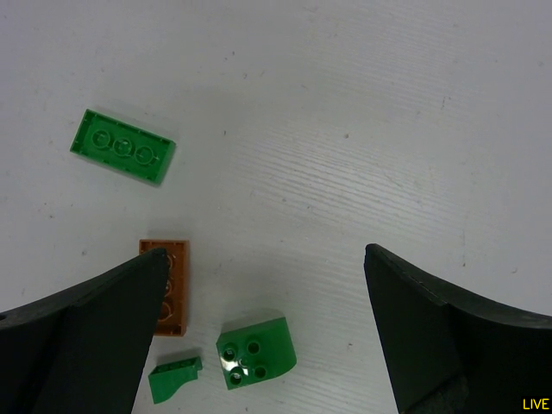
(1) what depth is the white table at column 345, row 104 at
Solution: 245 millimetres.
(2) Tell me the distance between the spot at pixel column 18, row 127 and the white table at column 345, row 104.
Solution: 234 millimetres.
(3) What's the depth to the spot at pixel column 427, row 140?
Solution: 245 millimetres.
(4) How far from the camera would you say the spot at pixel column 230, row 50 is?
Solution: 245 millimetres.
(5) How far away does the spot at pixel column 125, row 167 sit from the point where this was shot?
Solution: 234 millimetres.
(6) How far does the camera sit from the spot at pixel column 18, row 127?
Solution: 240 millimetres.
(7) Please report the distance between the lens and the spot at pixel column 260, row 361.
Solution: 216 millimetres.
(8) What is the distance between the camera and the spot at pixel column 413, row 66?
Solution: 247 millimetres.
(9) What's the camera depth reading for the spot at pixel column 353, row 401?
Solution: 237 millimetres.
